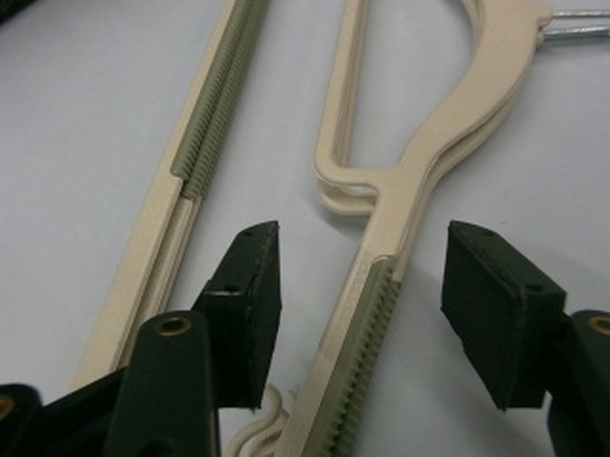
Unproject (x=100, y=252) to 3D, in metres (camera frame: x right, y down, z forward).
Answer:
(-0.077, 0.009, 0.161)

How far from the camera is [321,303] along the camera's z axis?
12.9 cm

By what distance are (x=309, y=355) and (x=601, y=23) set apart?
0.165 m

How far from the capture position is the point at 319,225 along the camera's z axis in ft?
0.466

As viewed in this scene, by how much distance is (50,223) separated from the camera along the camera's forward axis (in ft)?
0.571

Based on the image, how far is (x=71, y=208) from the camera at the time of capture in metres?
0.176

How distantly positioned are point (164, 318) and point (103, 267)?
0.330 feet

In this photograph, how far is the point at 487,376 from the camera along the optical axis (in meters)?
0.077

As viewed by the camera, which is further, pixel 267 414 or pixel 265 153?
pixel 265 153

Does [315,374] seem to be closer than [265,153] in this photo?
Yes

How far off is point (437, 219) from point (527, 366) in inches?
2.72

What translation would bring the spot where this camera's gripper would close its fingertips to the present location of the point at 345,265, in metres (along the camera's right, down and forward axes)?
(-0.002, 0.006, 0.021)

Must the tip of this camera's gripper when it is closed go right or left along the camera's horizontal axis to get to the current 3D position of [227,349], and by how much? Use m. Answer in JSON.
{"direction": "left", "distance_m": 0.028}

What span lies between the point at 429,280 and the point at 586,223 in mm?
50

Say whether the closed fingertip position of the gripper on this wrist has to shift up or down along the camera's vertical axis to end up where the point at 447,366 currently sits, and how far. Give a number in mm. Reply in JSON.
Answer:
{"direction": "down", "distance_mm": 31}

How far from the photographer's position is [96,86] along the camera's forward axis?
21.1cm

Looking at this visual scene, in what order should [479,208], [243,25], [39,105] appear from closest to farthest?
[479,208] → [243,25] → [39,105]

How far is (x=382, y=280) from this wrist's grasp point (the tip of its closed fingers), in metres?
0.012

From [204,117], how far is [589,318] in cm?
14.5

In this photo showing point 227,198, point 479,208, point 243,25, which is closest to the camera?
point 479,208

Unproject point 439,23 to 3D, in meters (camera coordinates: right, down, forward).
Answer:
(0.058, -0.088, 0.173)

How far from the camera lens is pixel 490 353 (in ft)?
0.246

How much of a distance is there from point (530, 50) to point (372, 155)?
6.6cm

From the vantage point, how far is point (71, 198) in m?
0.178

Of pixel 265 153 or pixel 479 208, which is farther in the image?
pixel 265 153

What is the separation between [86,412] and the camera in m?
0.064

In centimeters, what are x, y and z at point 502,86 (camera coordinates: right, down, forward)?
(6.7, -4.8, 13.7)
